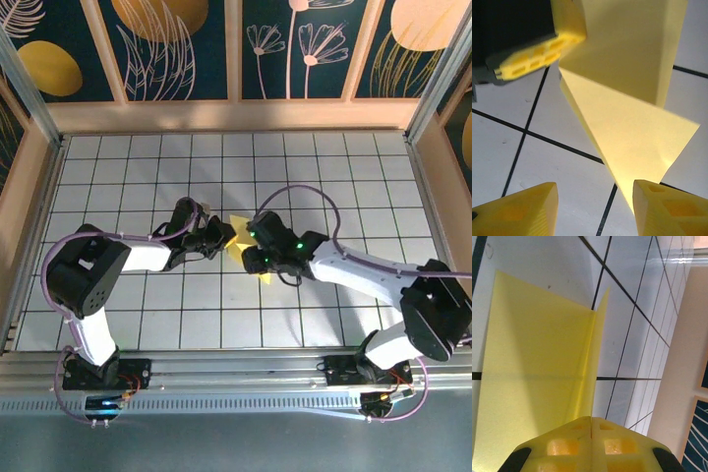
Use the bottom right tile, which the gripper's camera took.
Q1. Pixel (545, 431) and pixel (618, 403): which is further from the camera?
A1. Probably pixel (618, 403).

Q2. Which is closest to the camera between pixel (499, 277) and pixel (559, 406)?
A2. Should be pixel (499, 277).

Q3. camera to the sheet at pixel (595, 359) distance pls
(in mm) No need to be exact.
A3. It's roughly 163mm from the lens.

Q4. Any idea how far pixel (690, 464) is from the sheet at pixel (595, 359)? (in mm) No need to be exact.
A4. The distance is about 628mm.

